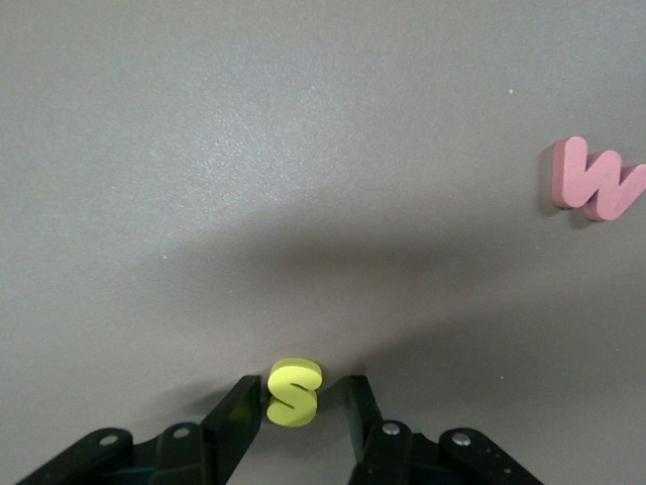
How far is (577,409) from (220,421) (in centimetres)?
14.1

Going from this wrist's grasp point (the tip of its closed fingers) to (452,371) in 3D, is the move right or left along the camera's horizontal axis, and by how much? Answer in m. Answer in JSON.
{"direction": "right", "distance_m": 0.060}

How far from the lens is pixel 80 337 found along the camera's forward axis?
0.485 feet

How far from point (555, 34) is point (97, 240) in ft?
0.606

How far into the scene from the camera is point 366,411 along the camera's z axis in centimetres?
12.9

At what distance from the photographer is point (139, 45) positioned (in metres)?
0.137

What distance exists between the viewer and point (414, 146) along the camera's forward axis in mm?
144

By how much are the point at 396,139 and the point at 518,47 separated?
56 mm

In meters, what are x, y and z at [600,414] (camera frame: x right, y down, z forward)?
(0.112, 0.069, 0.159)

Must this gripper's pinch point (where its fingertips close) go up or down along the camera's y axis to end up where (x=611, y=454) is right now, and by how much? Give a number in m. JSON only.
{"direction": "down", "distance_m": 0.023}

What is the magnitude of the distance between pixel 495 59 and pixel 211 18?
103 millimetres

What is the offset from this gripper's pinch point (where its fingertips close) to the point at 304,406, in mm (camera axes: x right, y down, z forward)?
(2, -2, -16)

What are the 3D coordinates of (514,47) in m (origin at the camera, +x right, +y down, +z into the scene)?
(0.069, -0.073, 0.142)

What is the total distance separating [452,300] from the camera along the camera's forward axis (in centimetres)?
15.1

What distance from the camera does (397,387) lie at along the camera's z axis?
154mm

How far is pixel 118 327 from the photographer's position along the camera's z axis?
0.485ft

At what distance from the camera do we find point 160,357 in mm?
150

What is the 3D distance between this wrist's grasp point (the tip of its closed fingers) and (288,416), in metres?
0.016

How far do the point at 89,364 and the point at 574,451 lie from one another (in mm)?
198

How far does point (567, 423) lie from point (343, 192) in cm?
13.1

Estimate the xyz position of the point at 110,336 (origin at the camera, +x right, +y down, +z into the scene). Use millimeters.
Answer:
(-82, 34, 148)

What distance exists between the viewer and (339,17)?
0.139 m
